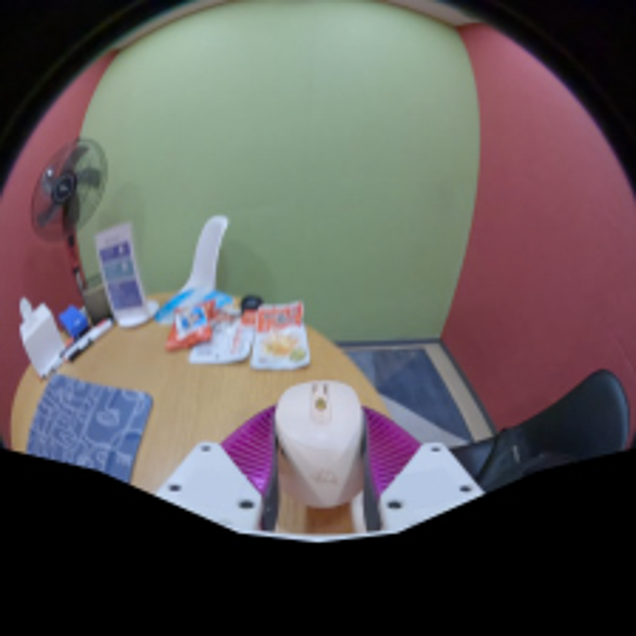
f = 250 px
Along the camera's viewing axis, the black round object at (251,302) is 18 inches out.
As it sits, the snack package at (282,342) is 1 inch tall.
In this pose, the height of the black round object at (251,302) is 1 inch.
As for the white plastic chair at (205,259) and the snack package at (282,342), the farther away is the white plastic chair.
